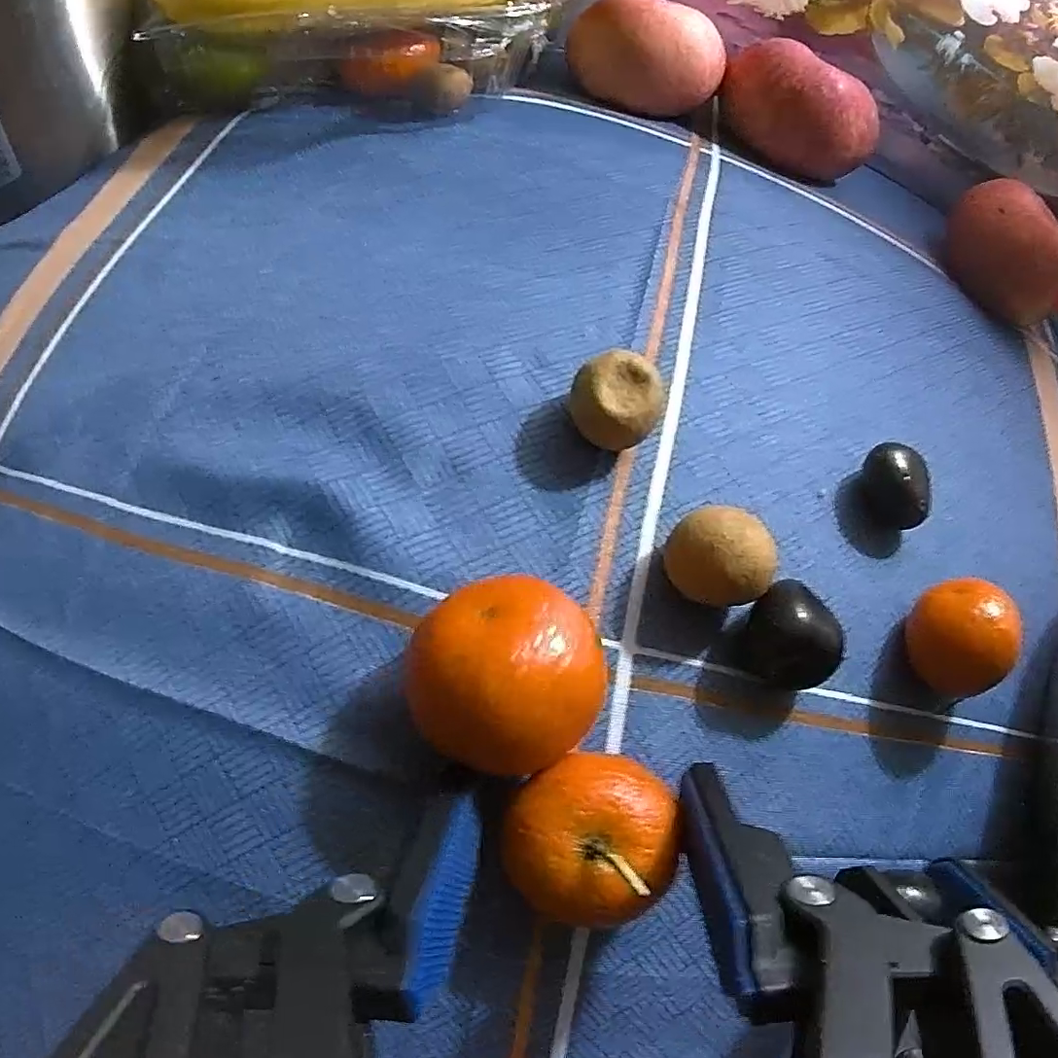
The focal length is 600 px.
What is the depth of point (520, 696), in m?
0.10
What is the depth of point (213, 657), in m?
0.12
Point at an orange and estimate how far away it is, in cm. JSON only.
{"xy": [507, 669], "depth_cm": 10.4}
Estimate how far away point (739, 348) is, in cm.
17.5
